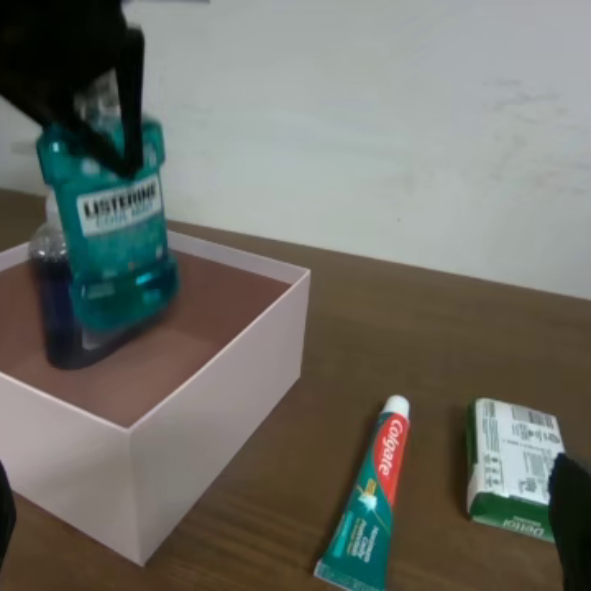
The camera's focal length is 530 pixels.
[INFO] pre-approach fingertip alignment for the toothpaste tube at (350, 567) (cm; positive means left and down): -4.0, +16.1
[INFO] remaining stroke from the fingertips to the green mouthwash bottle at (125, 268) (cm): 25.1
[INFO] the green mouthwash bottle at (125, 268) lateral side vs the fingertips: left
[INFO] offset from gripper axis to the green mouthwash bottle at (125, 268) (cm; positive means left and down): +9.5, +5.8
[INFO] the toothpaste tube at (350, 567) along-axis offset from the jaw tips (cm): 11.1
